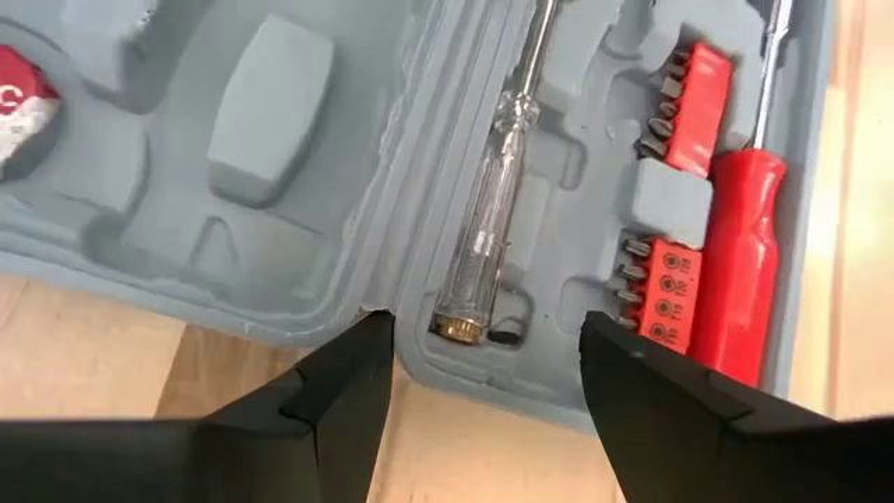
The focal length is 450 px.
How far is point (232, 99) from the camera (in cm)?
10.8
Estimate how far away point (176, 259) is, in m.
0.106
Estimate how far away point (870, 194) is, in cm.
20.1
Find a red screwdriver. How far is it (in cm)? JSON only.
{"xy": [741, 253], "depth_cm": 13.3}
